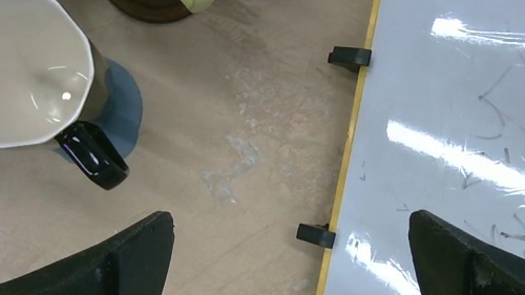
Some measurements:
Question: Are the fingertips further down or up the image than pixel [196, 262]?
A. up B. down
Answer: A. up

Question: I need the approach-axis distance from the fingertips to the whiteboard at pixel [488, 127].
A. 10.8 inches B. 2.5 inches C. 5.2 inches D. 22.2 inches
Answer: C. 5.2 inches

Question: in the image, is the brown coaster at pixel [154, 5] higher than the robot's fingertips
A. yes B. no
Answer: A. yes

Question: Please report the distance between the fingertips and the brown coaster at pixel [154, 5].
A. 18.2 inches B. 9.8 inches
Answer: B. 9.8 inches

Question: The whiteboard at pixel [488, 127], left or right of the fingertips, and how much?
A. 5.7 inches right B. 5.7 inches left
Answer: A. 5.7 inches right

